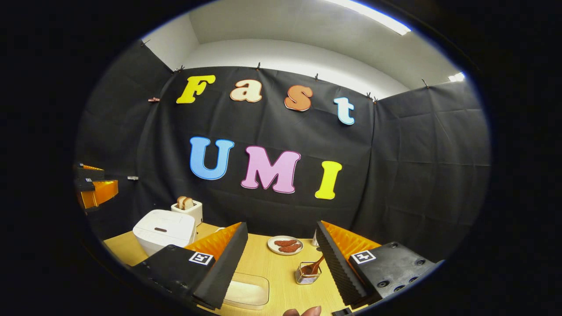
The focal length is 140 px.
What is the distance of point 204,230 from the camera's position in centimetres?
67.7

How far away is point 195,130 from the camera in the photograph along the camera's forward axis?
0.85 metres

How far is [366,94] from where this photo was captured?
1.19m

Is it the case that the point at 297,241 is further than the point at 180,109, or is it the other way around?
the point at 180,109

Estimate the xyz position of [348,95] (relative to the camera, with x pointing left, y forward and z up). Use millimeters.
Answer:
(-648, 1110, 721)

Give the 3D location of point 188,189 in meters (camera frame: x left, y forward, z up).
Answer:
(0.667, 0.842, -0.228)

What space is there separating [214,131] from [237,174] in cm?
37.5

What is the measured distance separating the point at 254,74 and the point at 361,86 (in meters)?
1.17

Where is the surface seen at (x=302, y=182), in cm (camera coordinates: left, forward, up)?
(-14.7, 94.9, -16.2)

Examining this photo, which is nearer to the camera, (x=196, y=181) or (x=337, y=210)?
(x=196, y=181)

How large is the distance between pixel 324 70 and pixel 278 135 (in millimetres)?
1071

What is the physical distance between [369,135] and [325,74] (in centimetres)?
84.5

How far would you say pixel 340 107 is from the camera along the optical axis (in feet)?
3.49

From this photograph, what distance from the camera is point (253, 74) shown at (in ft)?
3.19

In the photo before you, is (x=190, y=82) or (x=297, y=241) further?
(x=190, y=82)

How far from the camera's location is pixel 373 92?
1.22m

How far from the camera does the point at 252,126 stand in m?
0.93

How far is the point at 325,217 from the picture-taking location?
952 mm

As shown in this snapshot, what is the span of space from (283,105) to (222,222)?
107.0 centimetres

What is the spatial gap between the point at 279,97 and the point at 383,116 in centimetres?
94.6

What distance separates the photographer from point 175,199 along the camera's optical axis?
0.80 m
